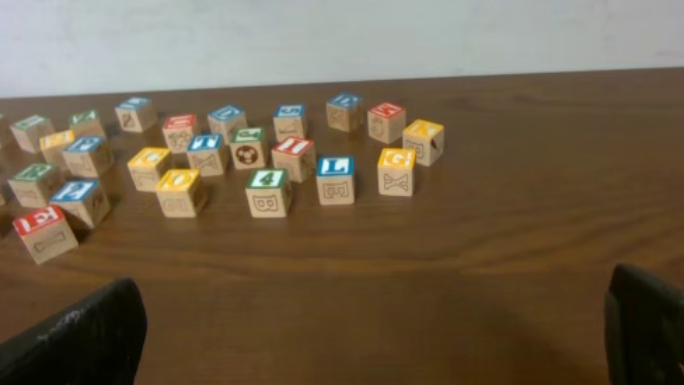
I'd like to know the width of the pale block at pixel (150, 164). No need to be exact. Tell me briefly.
Edge to edge, the pale block at pixel (150, 164) spans 34 mm.

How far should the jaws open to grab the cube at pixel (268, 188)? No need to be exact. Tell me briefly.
The cube at pixel (268, 188) measures 35 mm across.

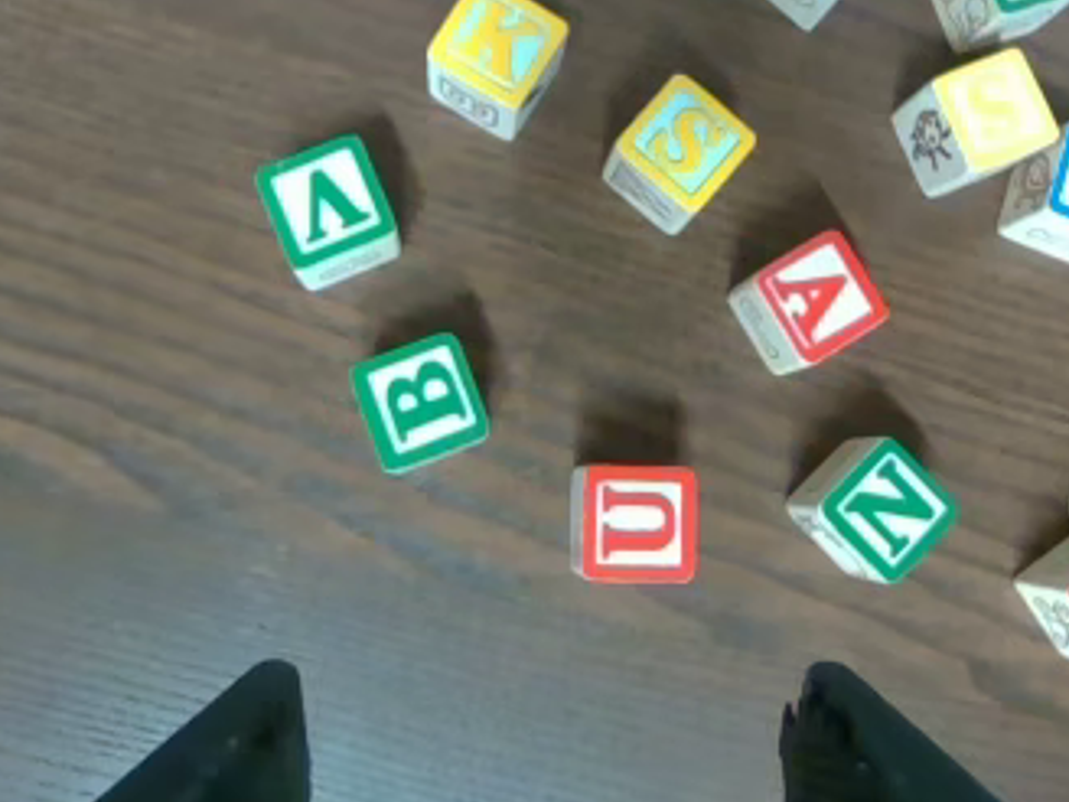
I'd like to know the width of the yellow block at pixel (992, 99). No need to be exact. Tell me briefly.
Edge to edge, the yellow block at pixel (992, 99) spans 28 mm.

